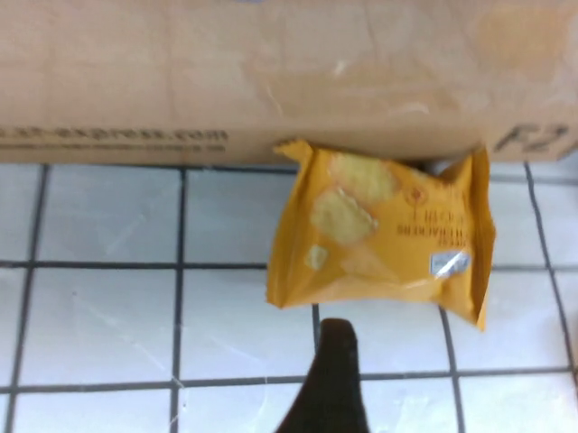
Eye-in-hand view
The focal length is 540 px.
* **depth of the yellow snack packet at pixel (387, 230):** 18.9 centimeters
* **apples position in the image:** No apples in this image
